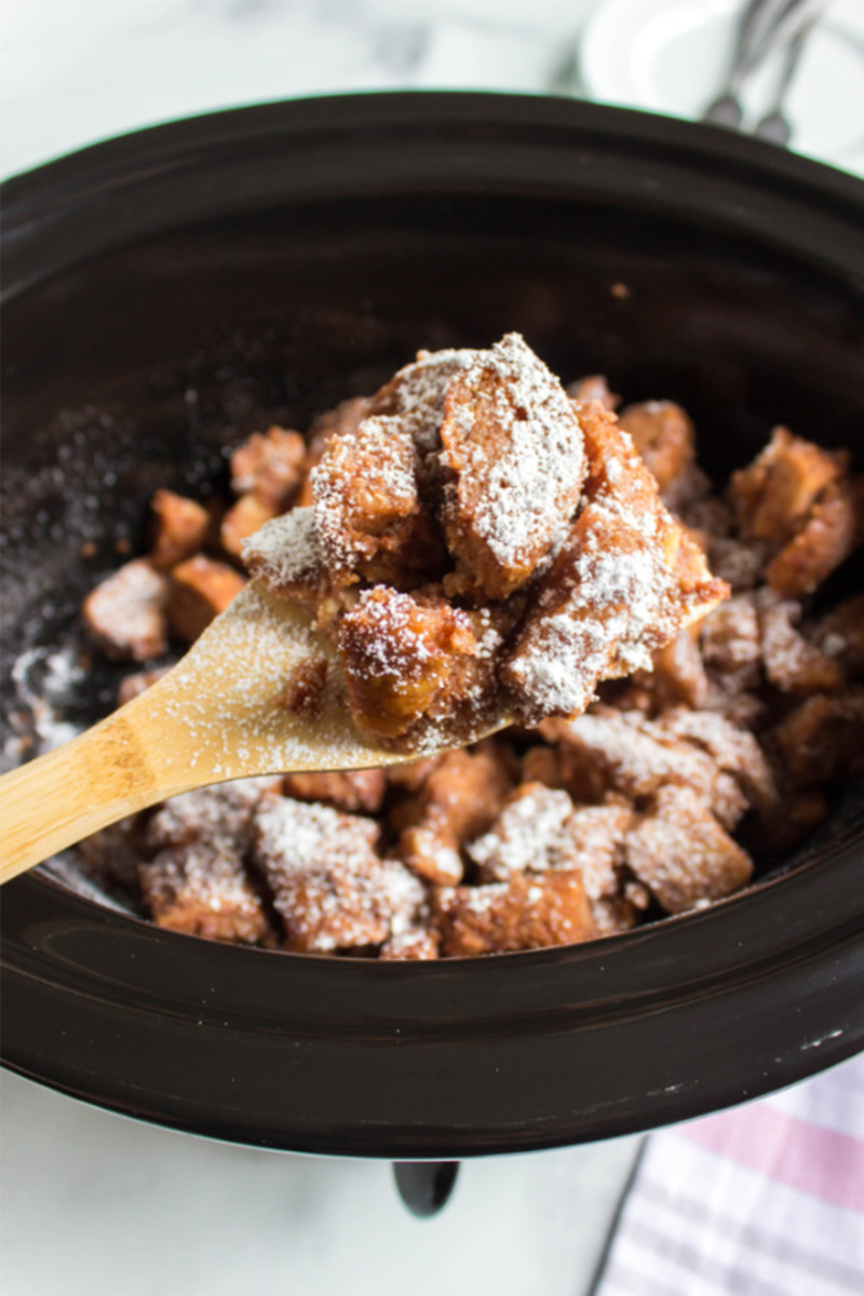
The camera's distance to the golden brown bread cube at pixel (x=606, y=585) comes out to twenty-six centimetres.
